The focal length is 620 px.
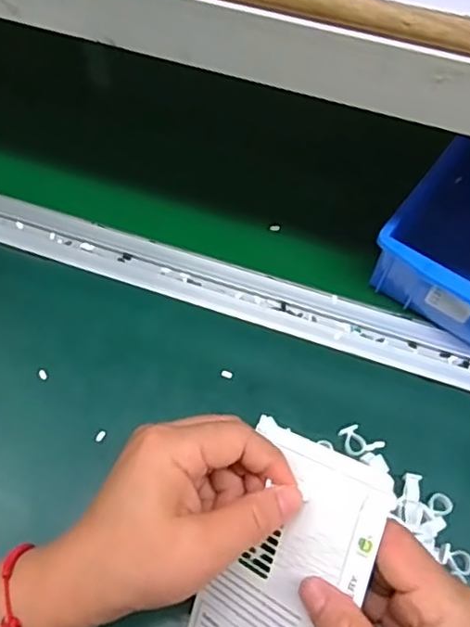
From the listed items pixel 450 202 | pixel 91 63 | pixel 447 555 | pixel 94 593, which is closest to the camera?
pixel 94 593

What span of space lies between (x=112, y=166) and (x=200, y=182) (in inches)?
4.03

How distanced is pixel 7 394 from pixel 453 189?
0.374 metres

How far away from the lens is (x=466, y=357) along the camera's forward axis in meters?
0.441

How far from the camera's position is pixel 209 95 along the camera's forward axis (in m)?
0.681

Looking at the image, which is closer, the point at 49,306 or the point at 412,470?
the point at 412,470

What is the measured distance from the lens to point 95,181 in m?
0.690

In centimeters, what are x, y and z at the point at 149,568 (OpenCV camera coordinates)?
(-3.6, 10.7, 25.7)

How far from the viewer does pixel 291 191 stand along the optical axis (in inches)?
27.60

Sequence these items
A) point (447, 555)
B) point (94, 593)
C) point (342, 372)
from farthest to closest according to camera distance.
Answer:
point (342, 372), point (447, 555), point (94, 593)

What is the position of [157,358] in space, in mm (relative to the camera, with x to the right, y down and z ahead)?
(-54, 31, 422)

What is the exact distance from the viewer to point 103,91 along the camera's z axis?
26.15 inches

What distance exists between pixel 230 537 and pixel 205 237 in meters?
0.493

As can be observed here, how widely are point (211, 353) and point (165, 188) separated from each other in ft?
1.117

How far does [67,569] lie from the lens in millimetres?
266

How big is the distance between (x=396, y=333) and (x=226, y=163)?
0.341m

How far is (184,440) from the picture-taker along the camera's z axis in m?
0.281

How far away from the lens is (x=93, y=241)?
477mm

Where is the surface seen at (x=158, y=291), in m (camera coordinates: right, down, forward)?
(-0.056, -0.016, 0.442)

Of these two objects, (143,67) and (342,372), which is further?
(143,67)

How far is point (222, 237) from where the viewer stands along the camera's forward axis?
0.725m

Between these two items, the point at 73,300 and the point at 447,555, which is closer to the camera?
the point at 447,555

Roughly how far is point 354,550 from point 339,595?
0.068 ft
